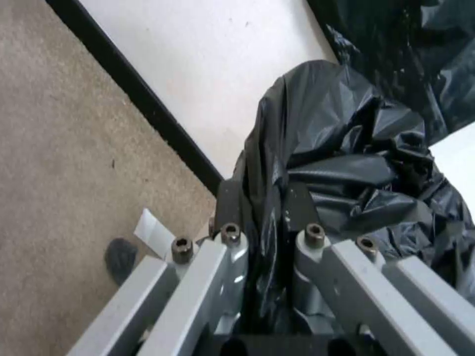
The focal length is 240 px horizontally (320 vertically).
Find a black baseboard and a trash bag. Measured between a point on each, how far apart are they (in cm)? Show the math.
Black baseboard: at (136, 90), depth ≈ 55.0 cm
Trash bag: at (411, 47), depth ≈ 36.8 cm
Offset in the image plane ≈ 49.7 cm
Depth offset = 55.0 - 36.8 = 18.2 cm
Straight-line distance = √(offset in the image plane² + depth offset²) = √(49.7² + 18.2²) = 52.9 cm
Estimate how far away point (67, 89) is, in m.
0.453
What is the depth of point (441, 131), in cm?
37.9
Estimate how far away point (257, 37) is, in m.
0.455
